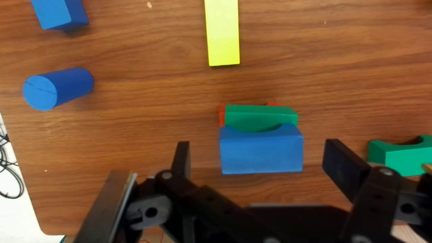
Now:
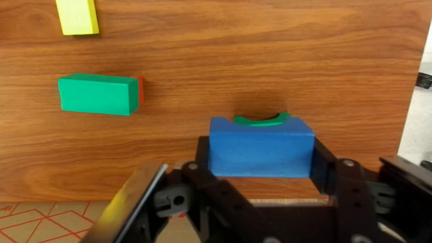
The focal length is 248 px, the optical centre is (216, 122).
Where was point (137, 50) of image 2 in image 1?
[274, 78]
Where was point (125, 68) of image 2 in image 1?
[259, 95]
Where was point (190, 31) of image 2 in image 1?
[333, 56]
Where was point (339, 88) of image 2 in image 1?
out of view
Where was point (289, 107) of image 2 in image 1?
[430, 130]
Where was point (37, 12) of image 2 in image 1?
[179, 45]
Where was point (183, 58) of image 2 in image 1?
[321, 83]
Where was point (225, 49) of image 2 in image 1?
[368, 73]
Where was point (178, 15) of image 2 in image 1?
[323, 40]
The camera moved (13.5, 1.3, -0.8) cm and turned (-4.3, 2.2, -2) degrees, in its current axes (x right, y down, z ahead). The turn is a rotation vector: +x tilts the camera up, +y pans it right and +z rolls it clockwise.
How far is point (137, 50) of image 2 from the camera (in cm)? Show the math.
Match in image 1: (274, 78)
Lens distortion: small
With the camera's turn undone = (274, 78) rotated by (4.3, -2.2, 2) degrees = (267, 61)
Disparity in x = 267 − 137 = 130 px
Pixels from centre = 267 − 216 = 51 px
Depth = (focal length × move right − pixels from centre × move ahead) ÷ disparity = (248 × 13.5 − 51 × (-0.8)) ÷ 130 = (3348 − (-40.8)) ÷ 130 = 3388.8 ÷ 130 = 26.1 cm
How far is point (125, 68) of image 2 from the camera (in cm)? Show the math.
Match in image 1: (259, 95)
Lens distortion: small
With the camera's turn undone = (259, 95) rotated by (4.3, -2.2, 2) degrees = (251, 78)
Disparity in x = 251 − 125 = 126 px
Pixels from centre = 251 − 216 = 35 px
Depth = (focal length × move right − pixels from centre × move ahead) ÷ disparity = (248 × 13.5 − 35 × (-0.8)) ÷ 126 = (3348 − (-28)) ÷ 126 = 3376 ÷ 126 = 26.8 cm
